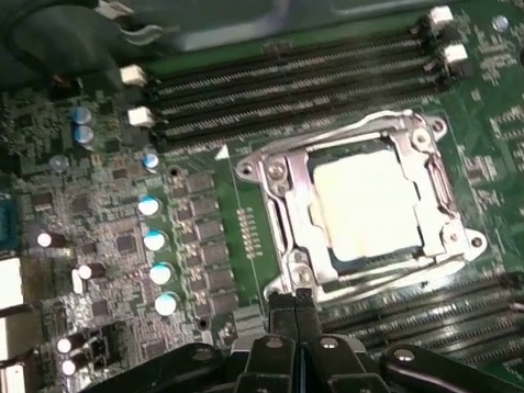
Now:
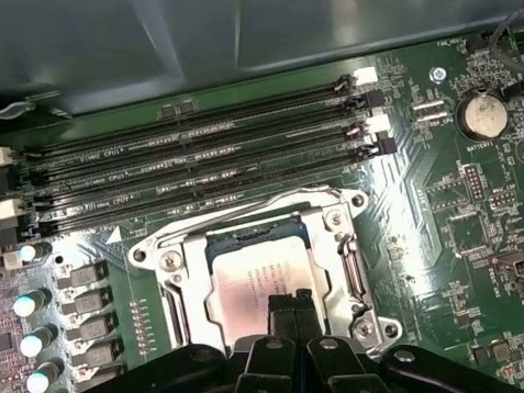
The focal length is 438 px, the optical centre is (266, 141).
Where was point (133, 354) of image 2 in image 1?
[239, 258]
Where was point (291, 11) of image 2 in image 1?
out of view
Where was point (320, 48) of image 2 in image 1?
out of view
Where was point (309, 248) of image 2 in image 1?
[399, 163]
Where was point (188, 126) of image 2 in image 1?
[286, 60]
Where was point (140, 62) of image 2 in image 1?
out of view
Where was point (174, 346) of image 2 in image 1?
[279, 248]
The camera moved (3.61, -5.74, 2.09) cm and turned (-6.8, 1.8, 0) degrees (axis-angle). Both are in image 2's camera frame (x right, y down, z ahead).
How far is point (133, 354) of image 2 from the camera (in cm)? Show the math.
Match in image 1: (239, 258)
Lens distortion: small
Without the rotation = (239, 258) rotated by (6.8, -1.8, 0) degrees = (226, 204)
Disparity in y = 204 - 354 = -150 px
Pixels from centre = 204 - 141 = 63 px
Depth = (focal length · move down - pixels from centre · move ahead) / disparity = (438 · (-5.74) - 63 · 2.09) / (-150) = (-2514.12 - 131.67) / (-150) = -2645.79 / (-150) = 17.6 cm
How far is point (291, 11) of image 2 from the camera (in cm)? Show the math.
Match in image 1: out of view, so can't triangulate
Depth ≈ 13.6 cm
